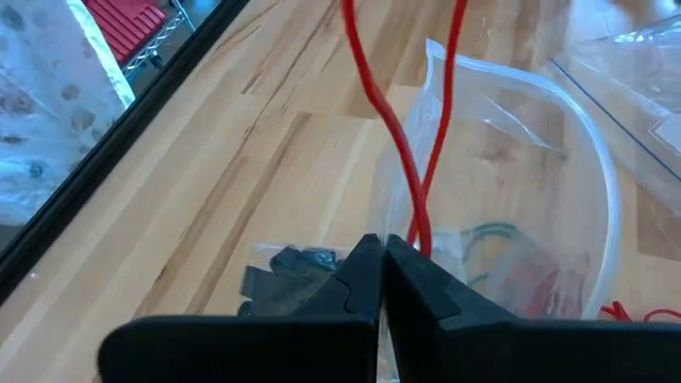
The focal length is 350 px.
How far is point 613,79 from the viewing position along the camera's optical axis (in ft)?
1.02

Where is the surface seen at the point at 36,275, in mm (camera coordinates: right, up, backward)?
(-293, -77, -325)

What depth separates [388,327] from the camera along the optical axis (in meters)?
0.09

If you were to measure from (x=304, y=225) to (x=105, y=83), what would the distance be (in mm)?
1207

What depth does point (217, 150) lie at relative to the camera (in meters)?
0.37

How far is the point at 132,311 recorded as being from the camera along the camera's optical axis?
286mm

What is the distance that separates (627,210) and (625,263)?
0.04 meters

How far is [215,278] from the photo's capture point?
0.943 ft

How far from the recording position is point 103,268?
0.31 m

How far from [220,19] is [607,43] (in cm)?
47.3

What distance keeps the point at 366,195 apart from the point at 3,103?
44.38 inches

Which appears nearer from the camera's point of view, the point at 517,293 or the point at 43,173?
the point at 517,293

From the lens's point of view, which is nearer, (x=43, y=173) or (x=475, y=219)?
(x=475, y=219)

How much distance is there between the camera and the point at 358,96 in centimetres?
37.0

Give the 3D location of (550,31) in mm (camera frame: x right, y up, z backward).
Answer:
(222, 174, -365)

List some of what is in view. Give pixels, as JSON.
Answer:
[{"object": "red rubber band", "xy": [396, 129]}, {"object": "clear plastic bag", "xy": [511, 213]}]

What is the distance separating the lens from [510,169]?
0.29 meters

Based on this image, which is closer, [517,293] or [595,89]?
[517,293]
